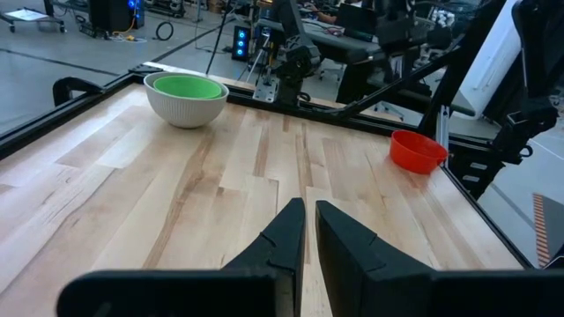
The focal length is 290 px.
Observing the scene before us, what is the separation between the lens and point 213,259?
308mm

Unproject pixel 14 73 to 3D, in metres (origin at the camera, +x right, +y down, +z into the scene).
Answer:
(-2.427, -0.793, 2.544)

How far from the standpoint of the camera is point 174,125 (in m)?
0.511

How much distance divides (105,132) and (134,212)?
0.667 feet

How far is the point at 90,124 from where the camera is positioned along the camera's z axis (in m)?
0.475

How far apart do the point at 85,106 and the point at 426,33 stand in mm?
630

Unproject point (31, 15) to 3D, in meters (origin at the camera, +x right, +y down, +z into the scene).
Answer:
(-3.130, -1.810, 3.503)

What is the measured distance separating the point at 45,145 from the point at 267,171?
0.324 m

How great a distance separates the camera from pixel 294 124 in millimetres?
660

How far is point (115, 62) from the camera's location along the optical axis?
3.280 meters

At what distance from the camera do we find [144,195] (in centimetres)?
36.7

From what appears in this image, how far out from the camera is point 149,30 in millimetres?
4595

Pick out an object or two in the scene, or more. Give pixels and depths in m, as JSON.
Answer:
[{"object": "pale grey-white bowl", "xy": [184, 104], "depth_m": 0.471}]

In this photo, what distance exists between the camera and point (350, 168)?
0.542 meters

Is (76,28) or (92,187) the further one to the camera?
(76,28)

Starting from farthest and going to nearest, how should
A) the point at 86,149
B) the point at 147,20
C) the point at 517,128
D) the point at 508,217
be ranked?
the point at 147,20
the point at 508,217
the point at 517,128
the point at 86,149

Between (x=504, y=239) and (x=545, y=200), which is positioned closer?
(x=504, y=239)

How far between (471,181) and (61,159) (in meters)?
0.905
